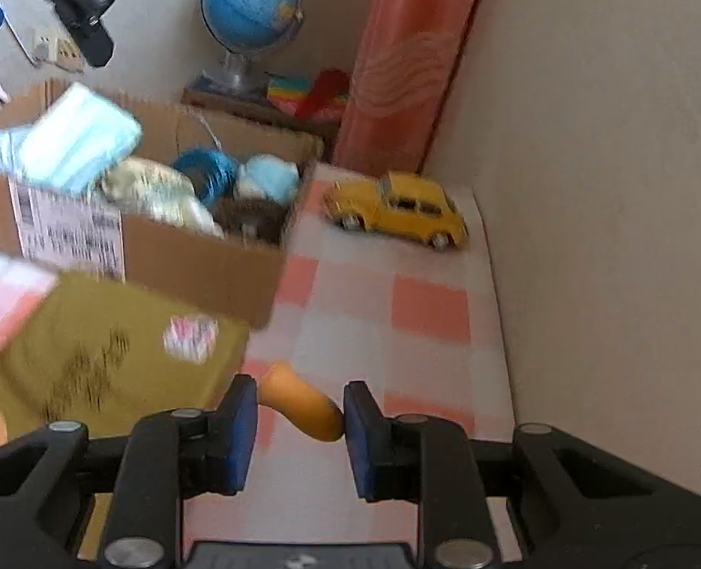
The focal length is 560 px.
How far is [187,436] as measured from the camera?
94 mm

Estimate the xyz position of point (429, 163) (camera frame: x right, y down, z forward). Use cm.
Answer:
(12.6, -18.8, 85.7)

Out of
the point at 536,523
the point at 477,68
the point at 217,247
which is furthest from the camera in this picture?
the point at 477,68

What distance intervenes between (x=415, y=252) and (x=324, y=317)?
11.9cm

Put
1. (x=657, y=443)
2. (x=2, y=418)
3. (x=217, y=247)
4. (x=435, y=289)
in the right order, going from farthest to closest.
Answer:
(x=435, y=289), (x=217, y=247), (x=657, y=443), (x=2, y=418)

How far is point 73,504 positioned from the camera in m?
0.07

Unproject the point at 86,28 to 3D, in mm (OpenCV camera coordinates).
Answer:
(-125, -123, 227)

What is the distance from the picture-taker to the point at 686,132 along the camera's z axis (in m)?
0.22

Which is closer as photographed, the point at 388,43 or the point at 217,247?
the point at 217,247

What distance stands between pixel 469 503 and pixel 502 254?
389 mm

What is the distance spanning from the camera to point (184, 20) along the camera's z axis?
1.16 metres

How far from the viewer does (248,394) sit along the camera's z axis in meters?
0.12

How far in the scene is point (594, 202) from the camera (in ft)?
1.00

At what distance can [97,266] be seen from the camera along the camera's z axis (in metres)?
0.31

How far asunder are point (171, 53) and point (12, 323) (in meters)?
1.12

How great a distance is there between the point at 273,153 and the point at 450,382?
202 millimetres

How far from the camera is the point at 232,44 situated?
1.03 m

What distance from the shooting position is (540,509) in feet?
0.23

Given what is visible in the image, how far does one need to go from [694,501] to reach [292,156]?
0.36 meters

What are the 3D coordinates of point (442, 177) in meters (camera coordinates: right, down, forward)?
(0.126, -0.144, 0.744)

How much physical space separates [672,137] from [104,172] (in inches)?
13.10

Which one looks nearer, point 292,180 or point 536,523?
point 536,523

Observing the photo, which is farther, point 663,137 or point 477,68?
point 477,68
